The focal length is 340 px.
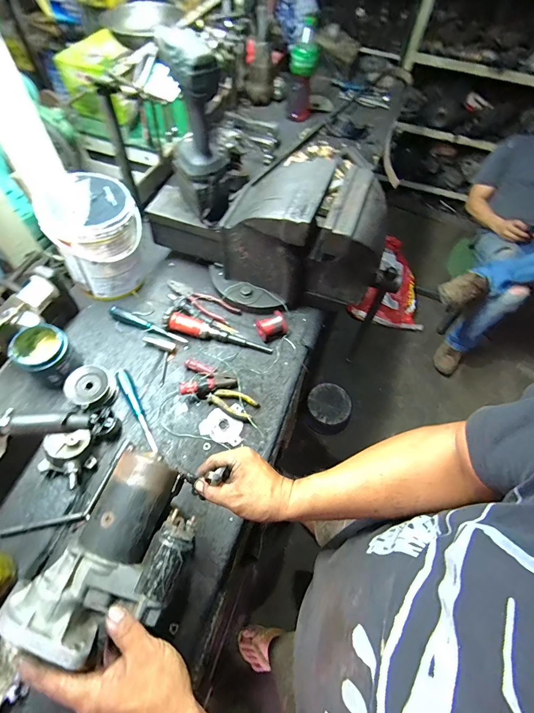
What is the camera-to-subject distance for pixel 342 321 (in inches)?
71.63

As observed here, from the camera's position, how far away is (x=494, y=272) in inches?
53.20

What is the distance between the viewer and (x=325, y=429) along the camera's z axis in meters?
1.537

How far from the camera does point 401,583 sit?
11.59 inches

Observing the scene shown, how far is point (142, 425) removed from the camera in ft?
2.110

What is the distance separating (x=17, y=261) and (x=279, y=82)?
43.23 inches

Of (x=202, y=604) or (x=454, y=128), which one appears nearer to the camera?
(x=202, y=604)

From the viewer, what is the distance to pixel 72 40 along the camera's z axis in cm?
128.5

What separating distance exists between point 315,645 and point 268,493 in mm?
155

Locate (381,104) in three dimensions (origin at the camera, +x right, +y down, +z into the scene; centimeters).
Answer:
(45.5, -100.5, 134.5)

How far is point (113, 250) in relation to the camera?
2.255 feet

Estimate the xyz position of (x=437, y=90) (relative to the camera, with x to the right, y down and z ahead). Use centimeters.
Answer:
(103.7, -161.8, 205.3)

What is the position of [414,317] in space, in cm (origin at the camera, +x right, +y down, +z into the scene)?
(84.3, -21.9, 192.5)

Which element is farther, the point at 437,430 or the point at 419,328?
the point at 419,328

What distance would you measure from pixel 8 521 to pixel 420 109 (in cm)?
272.4

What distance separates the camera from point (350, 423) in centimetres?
160.8

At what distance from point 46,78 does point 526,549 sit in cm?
219.4

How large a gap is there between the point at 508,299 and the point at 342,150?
925mm

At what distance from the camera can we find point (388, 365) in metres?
1.791

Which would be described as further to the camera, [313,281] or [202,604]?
[313,281]

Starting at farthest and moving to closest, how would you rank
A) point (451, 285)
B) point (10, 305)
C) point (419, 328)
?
point (419, 328), point (451, 285), point (10, 305)

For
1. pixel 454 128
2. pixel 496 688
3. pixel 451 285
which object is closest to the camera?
pixel 496 688

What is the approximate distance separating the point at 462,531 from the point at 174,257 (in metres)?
0.814
